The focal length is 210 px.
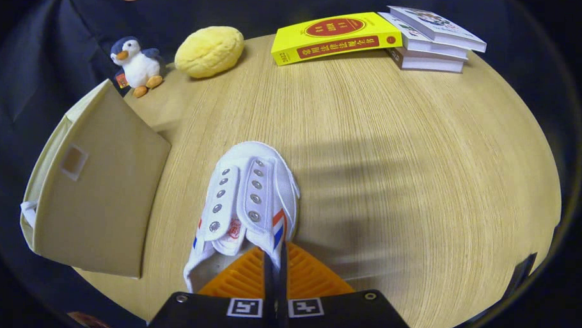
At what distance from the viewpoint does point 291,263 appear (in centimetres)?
11.7

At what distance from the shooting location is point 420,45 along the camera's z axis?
26.1 centimetres

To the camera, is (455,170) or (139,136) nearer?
(455,170)

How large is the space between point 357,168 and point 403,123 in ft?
0.328

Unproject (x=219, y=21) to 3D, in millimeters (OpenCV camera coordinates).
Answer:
(-225, -539, 510)

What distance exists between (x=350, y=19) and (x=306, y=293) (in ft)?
1.752

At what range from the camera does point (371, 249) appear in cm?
17.9

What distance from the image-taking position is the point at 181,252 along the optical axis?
20.8 centimetres

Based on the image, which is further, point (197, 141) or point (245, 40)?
point (245, 40)

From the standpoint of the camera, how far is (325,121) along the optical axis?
272mm

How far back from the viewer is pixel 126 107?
0.692 ft

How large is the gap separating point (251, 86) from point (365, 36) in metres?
0.238

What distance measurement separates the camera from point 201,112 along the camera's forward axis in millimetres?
345

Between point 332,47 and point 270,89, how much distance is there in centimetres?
14.8

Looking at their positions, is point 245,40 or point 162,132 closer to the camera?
point 162,132

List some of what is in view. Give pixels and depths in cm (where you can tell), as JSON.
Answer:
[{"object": "beige storage box", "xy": [96, 201]}, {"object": "penguin toy", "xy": [139, 64], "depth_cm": 41.0}, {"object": "white canvas shoe", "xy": [249, 201], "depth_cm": 15.2}, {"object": "yellow plush", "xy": [209, 51], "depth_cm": 34.5}, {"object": "wooden table", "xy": [403, 175], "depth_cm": 21.0}]

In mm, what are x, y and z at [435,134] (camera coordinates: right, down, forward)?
(188, -41, 224)

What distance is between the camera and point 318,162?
0.243 metres
